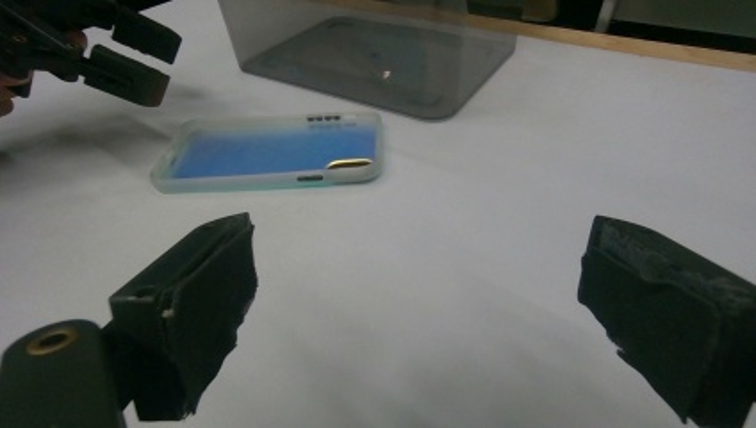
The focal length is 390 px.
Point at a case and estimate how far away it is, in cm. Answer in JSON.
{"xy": [271, 154], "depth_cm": 26.5}
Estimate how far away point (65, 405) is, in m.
0.05
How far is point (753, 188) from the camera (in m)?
0.22
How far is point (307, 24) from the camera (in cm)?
28.7
